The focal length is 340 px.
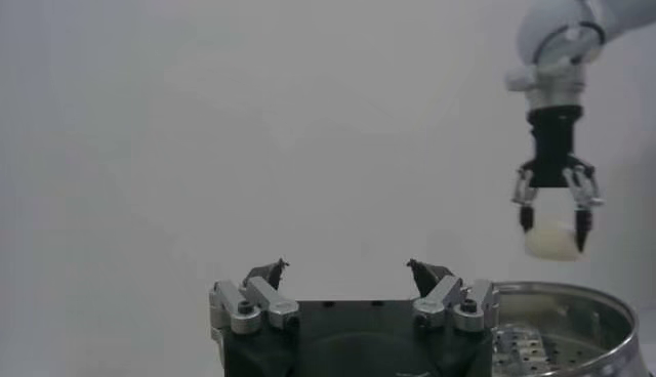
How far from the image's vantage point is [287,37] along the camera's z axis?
27.50 inches

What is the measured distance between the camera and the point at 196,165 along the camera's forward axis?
69.0 cm

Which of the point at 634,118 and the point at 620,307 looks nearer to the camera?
the point at 620,307

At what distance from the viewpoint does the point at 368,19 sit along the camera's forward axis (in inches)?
28.06

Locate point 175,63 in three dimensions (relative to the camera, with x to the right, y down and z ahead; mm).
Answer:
(-312, -257, 680)

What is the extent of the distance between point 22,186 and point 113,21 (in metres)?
0.373

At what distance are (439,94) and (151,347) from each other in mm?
808

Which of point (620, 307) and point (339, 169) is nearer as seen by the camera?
point (620, 307)

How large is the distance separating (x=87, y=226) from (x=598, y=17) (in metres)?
0.903

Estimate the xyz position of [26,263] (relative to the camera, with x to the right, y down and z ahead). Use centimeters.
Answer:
(-60.2, 14.6, 66.2)

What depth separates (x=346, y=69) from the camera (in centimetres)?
71.4

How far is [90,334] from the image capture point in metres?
0.676

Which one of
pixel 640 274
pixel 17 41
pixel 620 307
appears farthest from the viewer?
pixel 640 274

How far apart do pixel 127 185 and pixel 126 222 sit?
0.075 m

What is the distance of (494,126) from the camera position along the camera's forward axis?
0.748 m

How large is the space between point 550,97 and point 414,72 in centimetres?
33.8

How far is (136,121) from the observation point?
0.676 meters

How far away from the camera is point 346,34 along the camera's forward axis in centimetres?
71.1

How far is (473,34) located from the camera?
0.742 meters

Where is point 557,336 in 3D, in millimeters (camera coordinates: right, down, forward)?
(304, 196, 446)

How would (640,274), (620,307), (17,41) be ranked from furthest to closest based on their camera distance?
(640,274), (17,41), (620,307)

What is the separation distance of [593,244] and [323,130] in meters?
0.666

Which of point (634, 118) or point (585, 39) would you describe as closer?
point (585, 39)
